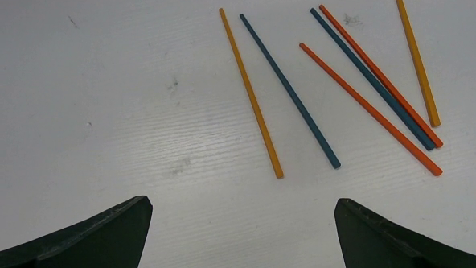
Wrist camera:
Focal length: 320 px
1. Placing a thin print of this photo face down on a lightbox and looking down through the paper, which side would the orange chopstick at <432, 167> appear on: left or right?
left
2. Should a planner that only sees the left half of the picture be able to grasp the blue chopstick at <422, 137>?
no
